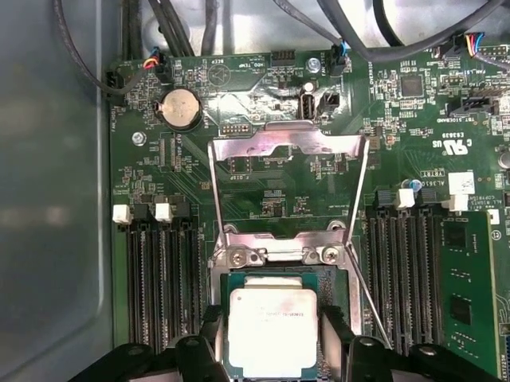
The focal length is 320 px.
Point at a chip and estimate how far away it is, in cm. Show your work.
Position in the image: (411, 83)
Endpoints: (401, 85), (422, 85)
Span in the image = 422 - 401 = 21 px
True span ≈ 1.1 cm
Distance from the camera = focal length · true span / span in the image = 320 · 1.1 / 21 = 16.8 cm
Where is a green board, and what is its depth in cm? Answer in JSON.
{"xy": [422, 143], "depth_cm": 16.4}
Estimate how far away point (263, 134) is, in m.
0.117
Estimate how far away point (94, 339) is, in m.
0.150
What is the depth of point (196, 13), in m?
0.189
